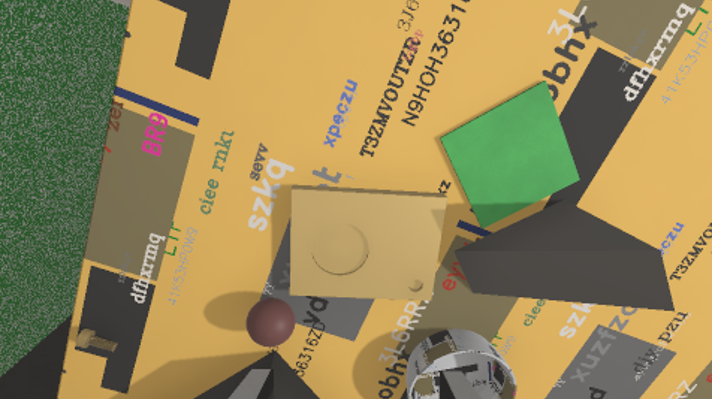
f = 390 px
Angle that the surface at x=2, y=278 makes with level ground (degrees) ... 90
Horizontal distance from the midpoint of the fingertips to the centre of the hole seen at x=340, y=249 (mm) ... 42
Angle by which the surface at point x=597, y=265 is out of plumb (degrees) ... 44
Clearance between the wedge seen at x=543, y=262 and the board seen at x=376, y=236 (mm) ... 16
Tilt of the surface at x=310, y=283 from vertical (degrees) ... 90
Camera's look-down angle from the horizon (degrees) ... 73
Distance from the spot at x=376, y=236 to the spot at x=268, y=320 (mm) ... 106
